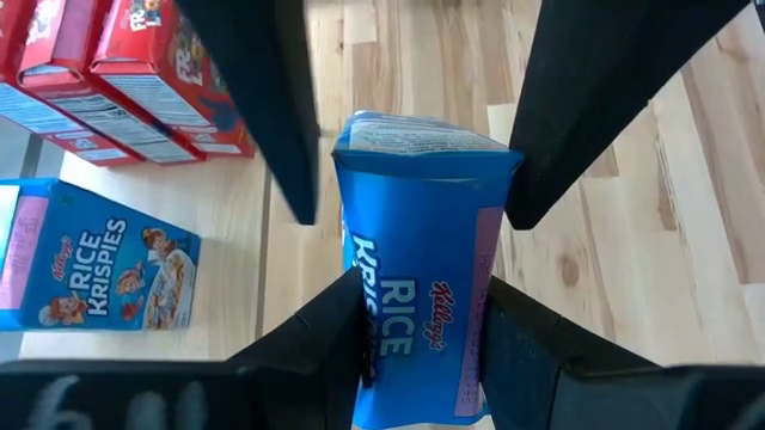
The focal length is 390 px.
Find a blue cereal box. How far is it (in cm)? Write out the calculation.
Pixel: (99, 262)
Endpoints: (99, 328), (100, 197)
Apparent size = sqrt((100 - 99)^2 + (328 - 197)^2) = 131 px
Real size ≈ 7.4 cm
Depth = focal length * real size / apparent size = 390 * 7.4 / 131 = 22.0 cm
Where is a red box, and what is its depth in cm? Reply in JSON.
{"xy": [152, 61], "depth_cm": 21.0}
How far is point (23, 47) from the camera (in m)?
0.23
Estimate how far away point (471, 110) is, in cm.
46.7
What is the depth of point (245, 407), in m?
0.04
